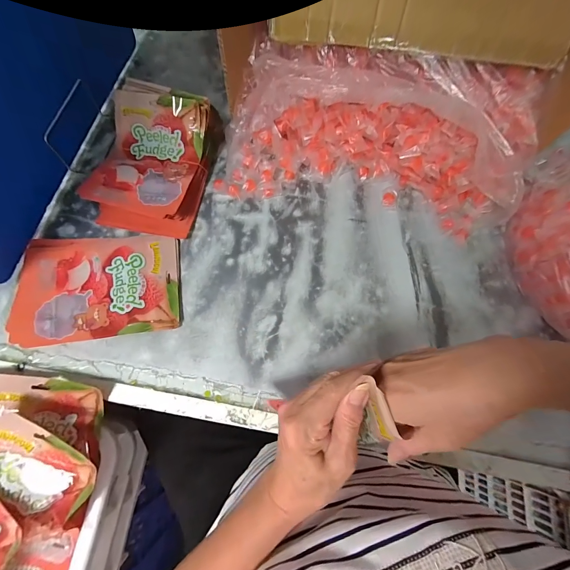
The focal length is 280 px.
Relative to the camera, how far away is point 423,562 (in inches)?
7.77

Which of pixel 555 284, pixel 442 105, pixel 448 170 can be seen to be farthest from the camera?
pixel 448 170

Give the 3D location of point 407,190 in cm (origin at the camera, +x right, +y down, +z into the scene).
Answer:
(23.5, -18.1, 54.5)

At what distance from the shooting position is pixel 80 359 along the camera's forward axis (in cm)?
41.3

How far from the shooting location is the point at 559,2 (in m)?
0.374

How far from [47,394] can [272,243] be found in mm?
387

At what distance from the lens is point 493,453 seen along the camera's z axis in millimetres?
401

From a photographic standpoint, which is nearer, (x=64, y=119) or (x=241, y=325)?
(x=241, y=325)

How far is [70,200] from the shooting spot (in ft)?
1.647

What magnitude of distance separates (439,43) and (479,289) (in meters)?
0.391

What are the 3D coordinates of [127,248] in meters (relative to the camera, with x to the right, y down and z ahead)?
(-0.256, -0.059, 0.461)

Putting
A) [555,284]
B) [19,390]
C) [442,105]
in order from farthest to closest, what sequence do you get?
[442,105] > [555,284] > [19,390]

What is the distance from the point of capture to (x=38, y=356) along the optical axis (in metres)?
0.411

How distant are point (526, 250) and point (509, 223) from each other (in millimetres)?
72

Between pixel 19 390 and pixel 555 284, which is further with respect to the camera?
pixel 555 284

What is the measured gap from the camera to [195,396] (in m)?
0.399

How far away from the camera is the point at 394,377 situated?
22.4cm

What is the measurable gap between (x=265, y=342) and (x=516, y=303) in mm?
420

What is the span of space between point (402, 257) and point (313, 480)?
1.289 ft

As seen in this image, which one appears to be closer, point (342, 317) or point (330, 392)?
point (330, 392)

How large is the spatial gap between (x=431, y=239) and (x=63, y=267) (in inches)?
24.44

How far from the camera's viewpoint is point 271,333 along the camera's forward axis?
1.435ft

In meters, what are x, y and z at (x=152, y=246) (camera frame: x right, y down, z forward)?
(-0.216, -0.063, 0.462)
